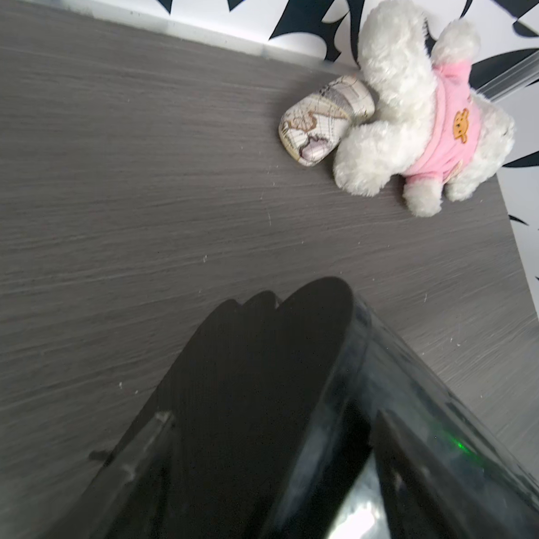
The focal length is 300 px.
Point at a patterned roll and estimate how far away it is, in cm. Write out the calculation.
Location: (316, 122)
Endpoints: (307, 96), (342, 136)
Size in pixels = √((342 − 307)² + (136 − 96)²) = 53 px
True size ≈ 5.8 cm
Depth = focal length × true size / size in pixels = 300 × 5.8 / 53 = 32.8 cm
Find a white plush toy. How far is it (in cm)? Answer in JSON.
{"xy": [439, 135], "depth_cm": 37.6}
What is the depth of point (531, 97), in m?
0.607
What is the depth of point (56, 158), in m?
0.233
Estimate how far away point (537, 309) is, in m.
0.639
